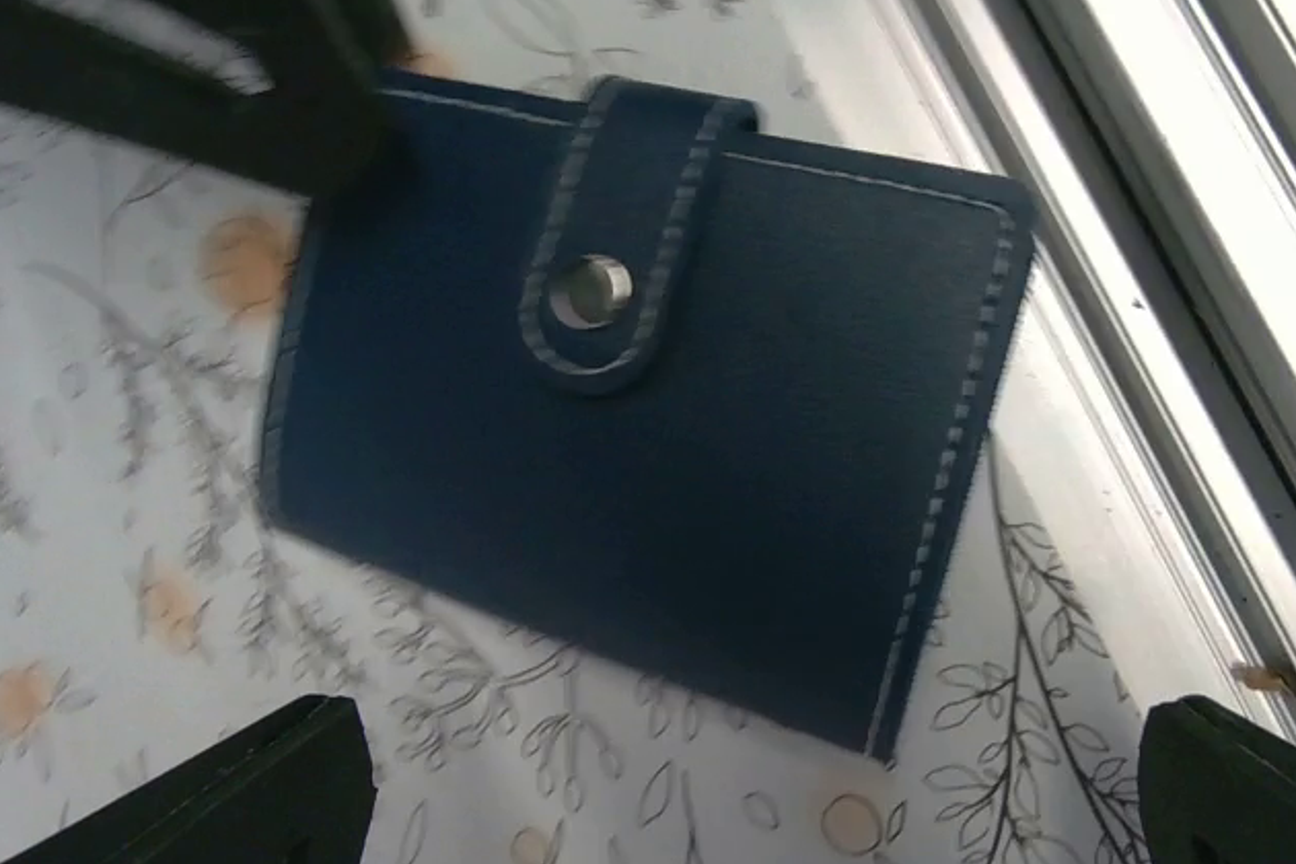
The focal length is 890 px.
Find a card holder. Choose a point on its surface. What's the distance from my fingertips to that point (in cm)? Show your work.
Where the fingertips would meet: at (757, 747), depth ≈ 9.5 cm
Card holder: at (649, 324), depth ≈ 11.4 cm
Forward = object depth - fingertip depth = 11.4 - 9.5 = 1.9 cm
Right of the fingertips ≈ -1.3 cm
Down from the fingertips ≈ -4.7 cm
Distance = sqrt(forward^2 + right^2 + down^2) = sqrt(1.9^2 + (-1.3)^2 + (-4.7)^2) = 5.2 cm
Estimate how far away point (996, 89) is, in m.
0.125
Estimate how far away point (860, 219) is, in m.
0.111
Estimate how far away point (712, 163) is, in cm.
11.4
